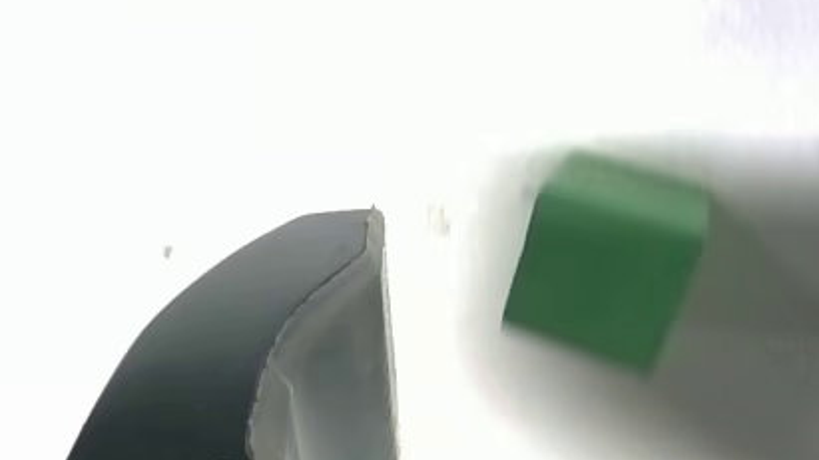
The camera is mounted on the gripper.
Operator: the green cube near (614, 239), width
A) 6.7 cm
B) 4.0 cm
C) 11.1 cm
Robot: B)
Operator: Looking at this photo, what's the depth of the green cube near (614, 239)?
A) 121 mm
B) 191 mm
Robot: B)
